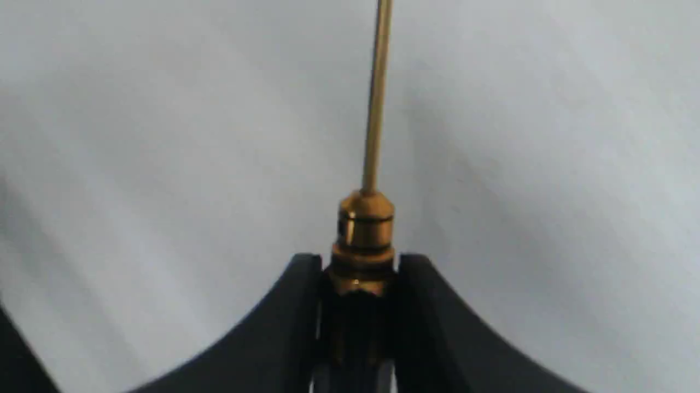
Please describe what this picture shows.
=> A thin gold-coloured metal rod with a ringed base is positioned between dark gripper fingers above a pale, blurred surface.
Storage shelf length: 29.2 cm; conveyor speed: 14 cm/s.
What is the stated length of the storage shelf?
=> 29.2 cm
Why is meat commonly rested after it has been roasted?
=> Resting allows the juices to settle so that the meat stays moist when carved.
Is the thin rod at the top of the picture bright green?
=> No, it is gold-coloured.
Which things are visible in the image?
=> Metal rod with ringed base, dark gripper fingers, pale surface
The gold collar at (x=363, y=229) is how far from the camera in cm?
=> 10.2
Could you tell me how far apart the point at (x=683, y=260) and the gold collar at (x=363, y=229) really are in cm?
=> 9.5
